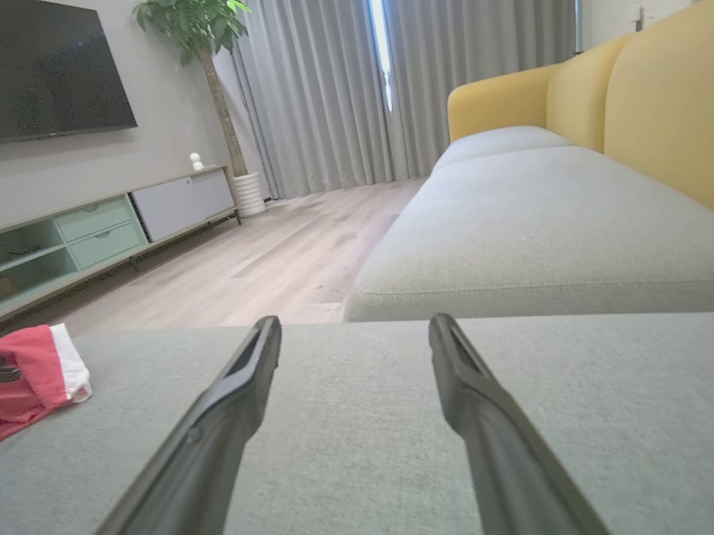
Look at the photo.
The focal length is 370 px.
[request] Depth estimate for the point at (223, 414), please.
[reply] The depth of the point at (223, 414) is 7.1 centimeters.
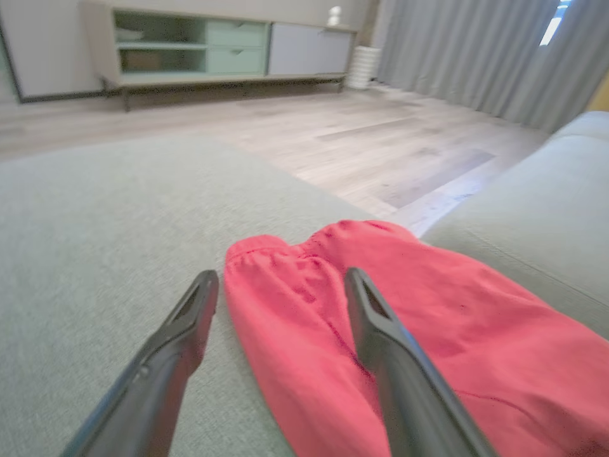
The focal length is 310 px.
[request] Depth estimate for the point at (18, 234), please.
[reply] The depth of the point at (18, 234) is 24.9 centimeters.
